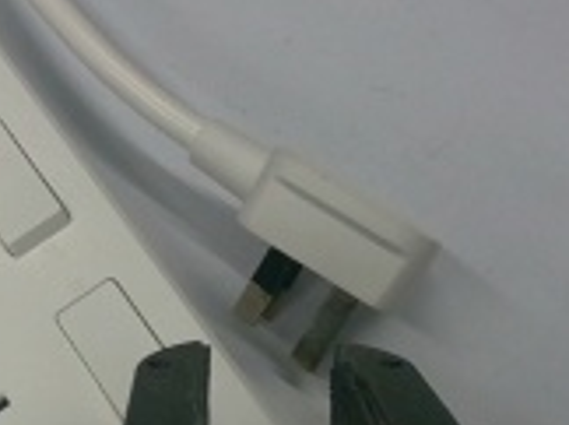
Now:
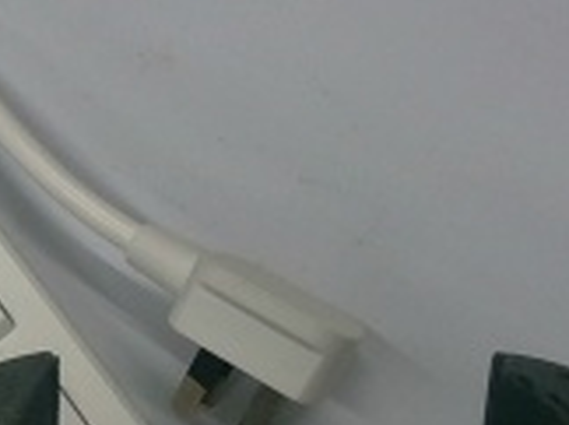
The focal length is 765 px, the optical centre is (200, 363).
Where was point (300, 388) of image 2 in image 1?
[378, 293]
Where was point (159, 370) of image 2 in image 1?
[216, 280]
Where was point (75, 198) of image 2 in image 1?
[136, 89]
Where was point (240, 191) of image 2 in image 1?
[307, 96]
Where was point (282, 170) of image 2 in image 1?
[352, 75]
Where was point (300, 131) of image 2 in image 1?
[372, 35]
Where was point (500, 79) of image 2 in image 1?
out of view
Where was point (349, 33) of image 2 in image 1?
out of view
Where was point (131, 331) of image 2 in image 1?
[187, 239]
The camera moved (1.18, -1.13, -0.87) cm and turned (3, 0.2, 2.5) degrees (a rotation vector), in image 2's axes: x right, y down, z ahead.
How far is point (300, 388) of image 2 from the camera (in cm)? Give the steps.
In image 1: (378, 293)
Lens distortion: small
With the camera's turn undone = (378, 293) rotated by (-3, -0.2, -2.5) degrees = (372, 326)
Parallax in x = 372 - 300 = 72 px
Pixels from centre = 372 - 200 = 172 px
Depth = (focal length * move right - pixels from centre * move ahead) / parallax = (765 * 1.18 - 172 * (-0.87)) / 72 = (902.7 - (-149.64)) / 72 = 1052.34 / 72 = 14.6 cm
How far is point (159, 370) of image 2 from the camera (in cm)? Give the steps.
In image 1: (216, 280)
Lens distortion: small
With the camera's turn undone = (216, 280) rotated by (-3, -0.2, -2.5) degrees = (211, 320)
Parallax in x = 211 - 159 = 52 px
Pixels from centre = 211 - 200 = 11 px
Depth = (focal length * move right - pixels from centre * move ahead) / parallax = (765 * 1.18 - 11 * (-0.87)) / 52 = (902.7 - (-9.57)) / 52 = 912.27 / 52 = 17.5 cm
